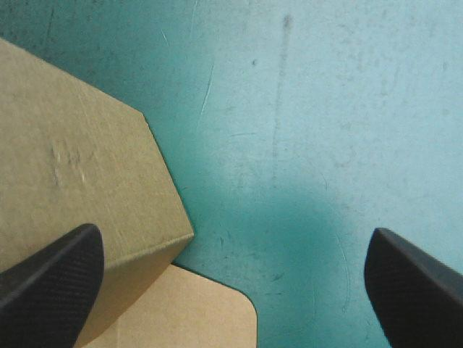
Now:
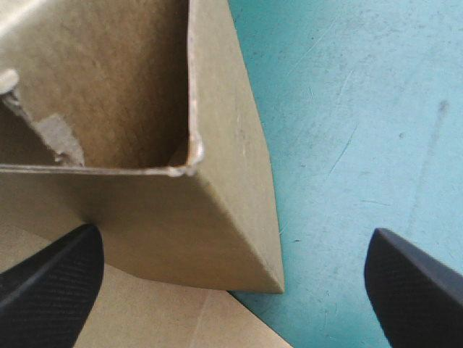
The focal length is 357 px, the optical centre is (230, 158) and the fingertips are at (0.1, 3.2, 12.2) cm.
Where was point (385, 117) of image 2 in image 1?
[237, 47]
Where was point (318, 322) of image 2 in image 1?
[217, 249]
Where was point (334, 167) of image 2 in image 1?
[202, 109]
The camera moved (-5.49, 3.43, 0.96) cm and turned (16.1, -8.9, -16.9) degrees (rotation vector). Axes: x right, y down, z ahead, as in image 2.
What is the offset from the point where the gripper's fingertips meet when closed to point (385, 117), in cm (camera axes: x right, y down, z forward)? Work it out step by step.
Same point in image 1: (237, 47)
Lens distortion: small
With the camera's turn undone = (237, 47) rotated by (-16.1, 8.9, 16.9) degrees = (308, 163)
Disparity in x = 308 − 385 = -77 px
Pixels from centre = 308 − 230 = 78 px
Depth = (focal length × move right − pixels from centre × move ahead) ÷ disparity = (357 × (-5.49) − 78 × 0.96) ÷ (-77) = (-1959.93 − 74.88) ÷ (-77) = -2034.81 ÷ (-77) = 26.4 cm
Right of the camera = (x − centre x) × depth ÷ focal length = (385 − 230) × 26.4 ÷ 357 = 11.5 cm
Down from the camera = (y − centre y) × depth ÷ focal length = (117 − 158) × 26.4 ÷ 357 = -3.0 cm
From the fingertips = (right, down, depth) − fingertips = (11.5, -3.0, 26.4) − (0.1, 3.2, 12.2) = (11.4, -6.2, 14.2) cm
Between the fingers? no
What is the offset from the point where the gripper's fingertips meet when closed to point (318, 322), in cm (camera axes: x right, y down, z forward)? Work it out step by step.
Same point in image 1: (217, 249)
Lens distortion: small
With the camera's turn undone = (217, 249) rotated by (-16.1, 8.9, 16.9) degrees = (229, 366)
Disparity in x = 229 − 318 = -89 px
Pixels from centre = 229 − 230 = -1 px
Depth = (focal length × move right − pixels from centre × move ahead) ÷ disparity = (357 × (-5.49) − (-1) × 0.96) ÷ (-89) = (-1959.93 − (-0.96)) ÷ (-89) = -1958.97 ÷ (-89) = 22.0 cm
Right of the camera = (x − centre x) × depth ÷ focal length = (318 − 230) × 22.0 ÷ 357 = 5.4 cm
Down from the camera = (y − centre y) × depth ÷ focal length = (322 − 158) × 22.0 ÷ 357 = 10.1 cm
From the fingertips = (right, down, depth) − fingertips = (5.4, 10.1, 22.0) − (0.1, 3.2, 12.2) = (5.3, 6.9, 9.8) cm
Between the fingers? no
